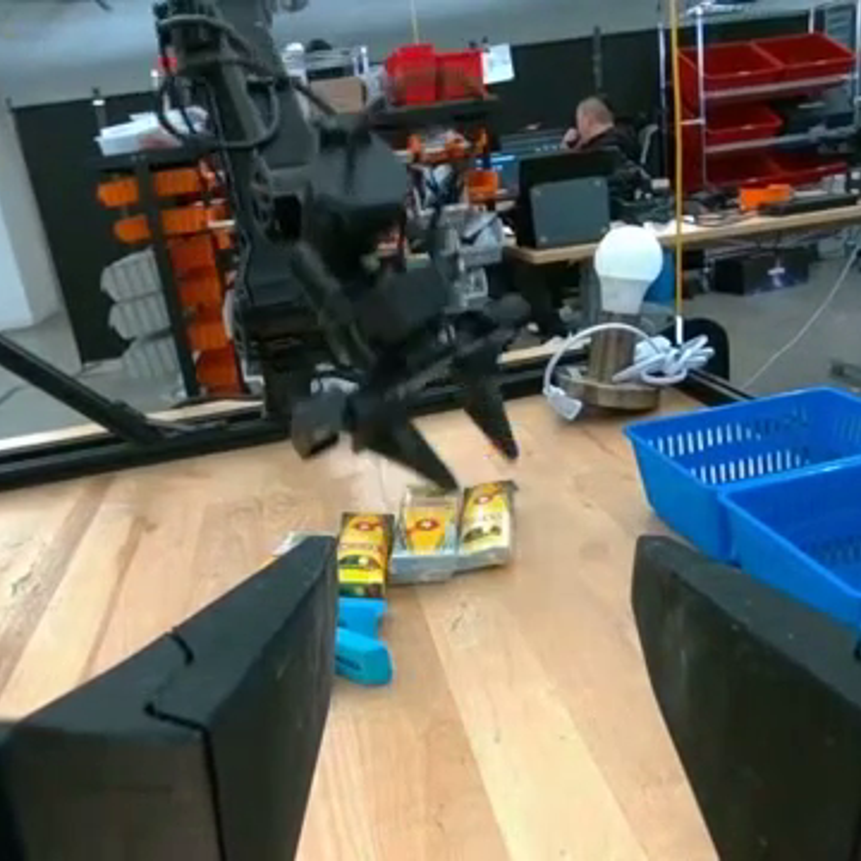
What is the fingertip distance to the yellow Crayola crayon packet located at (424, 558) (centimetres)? 34.8
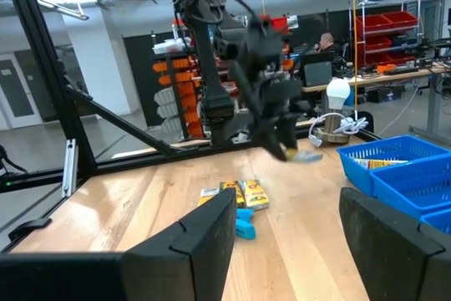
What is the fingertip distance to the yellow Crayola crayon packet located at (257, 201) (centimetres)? 36.2
